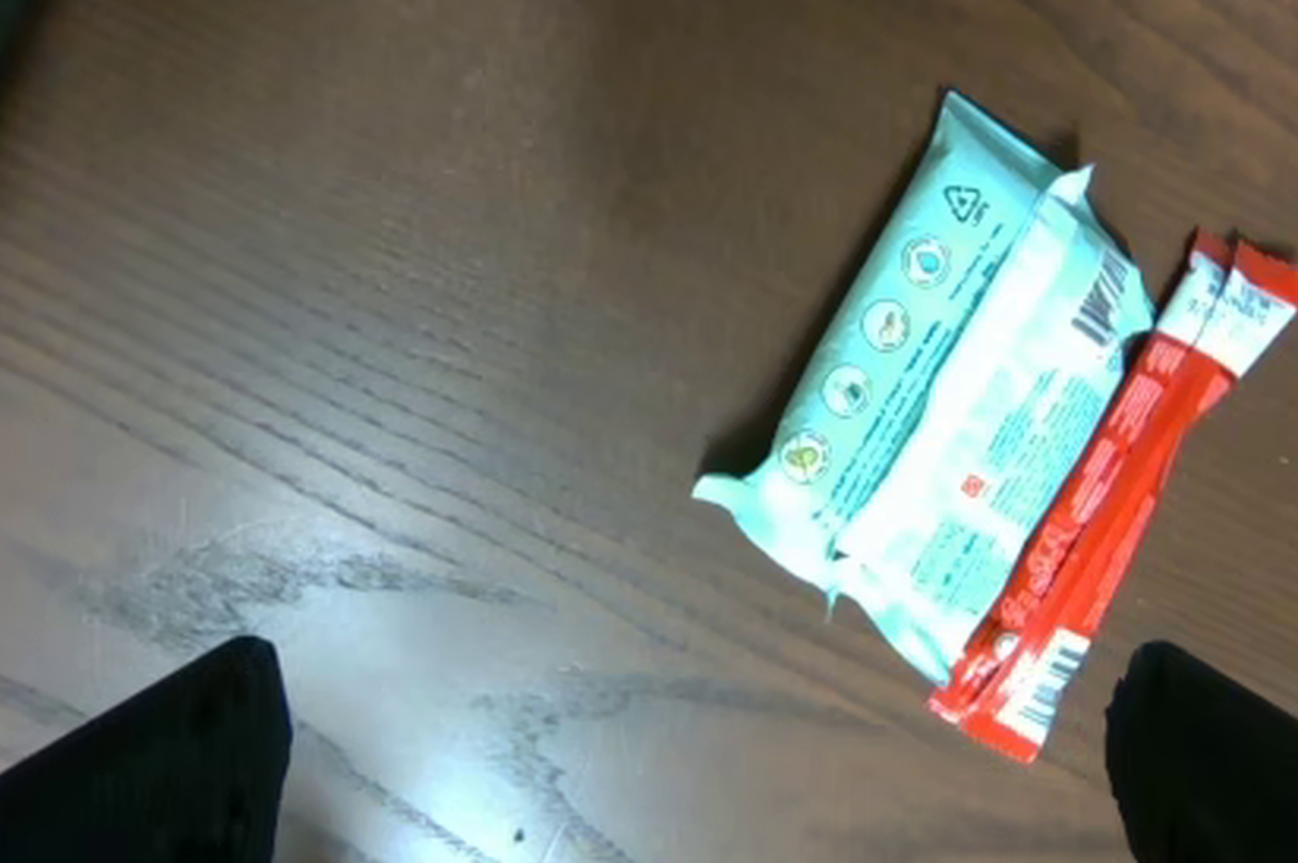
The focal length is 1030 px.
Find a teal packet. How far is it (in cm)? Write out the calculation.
Position in the image: (968, 366)
Edge pixels: (817, 588), (1086, 169)
Span in pixels = sqrt((1086 - 817)^2 + (588 - 169)^2) = 498 px
True span: about 12.8 cm
Depth = focal length * true span / span in pixels = 1030 * 12.8 / 498 = 26.5 cm
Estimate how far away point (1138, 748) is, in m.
0.091
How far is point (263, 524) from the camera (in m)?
0.261
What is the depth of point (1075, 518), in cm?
26.8
